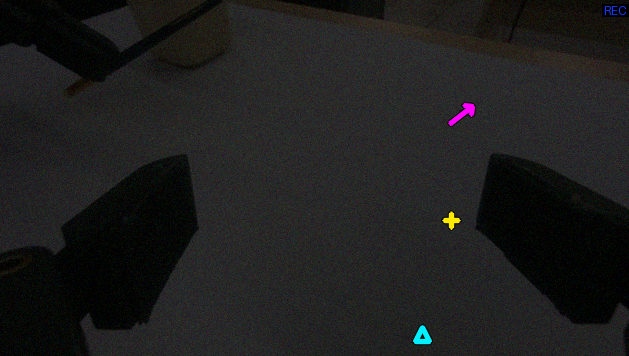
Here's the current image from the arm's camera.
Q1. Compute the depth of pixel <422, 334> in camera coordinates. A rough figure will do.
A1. Maybe 16 cm.

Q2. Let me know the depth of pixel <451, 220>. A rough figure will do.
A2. About 21 cm.

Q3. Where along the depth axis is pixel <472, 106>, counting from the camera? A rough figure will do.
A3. Maybe 30 cm.

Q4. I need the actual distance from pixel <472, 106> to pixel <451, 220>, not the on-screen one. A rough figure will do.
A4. Around 14 cm, point to point.

